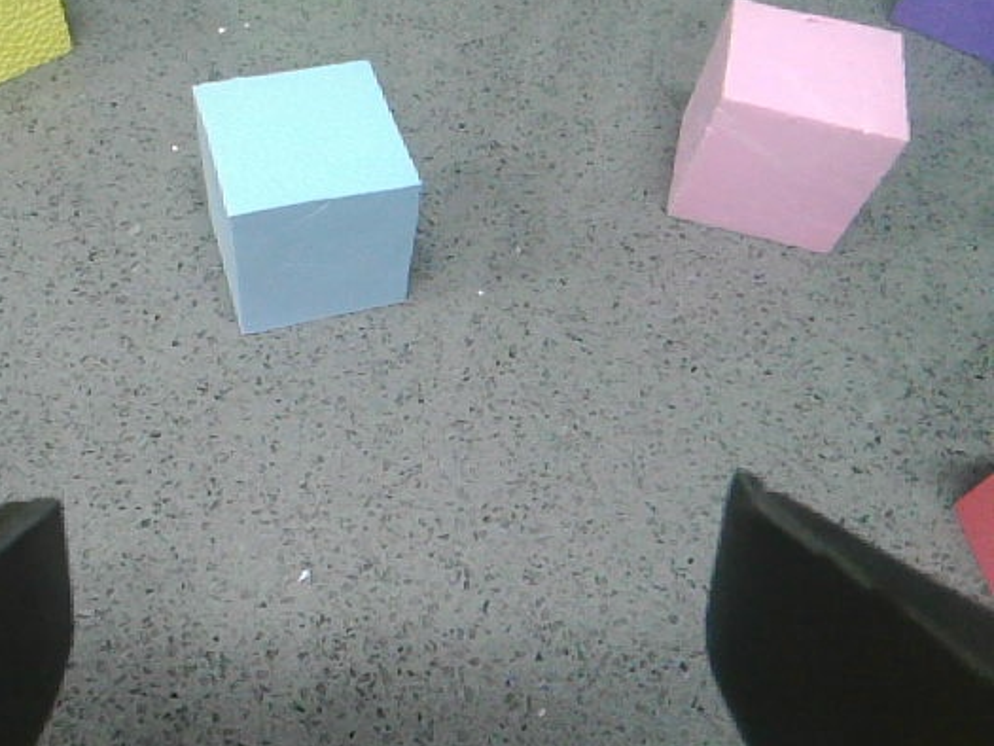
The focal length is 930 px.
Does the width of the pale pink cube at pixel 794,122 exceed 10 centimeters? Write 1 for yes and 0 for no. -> 0
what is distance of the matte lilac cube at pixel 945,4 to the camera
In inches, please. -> 16.7 inches.
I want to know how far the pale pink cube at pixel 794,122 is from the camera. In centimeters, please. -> 31.5 centimeters.
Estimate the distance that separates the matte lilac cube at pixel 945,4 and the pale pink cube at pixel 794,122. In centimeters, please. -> 17.9 centimeters.
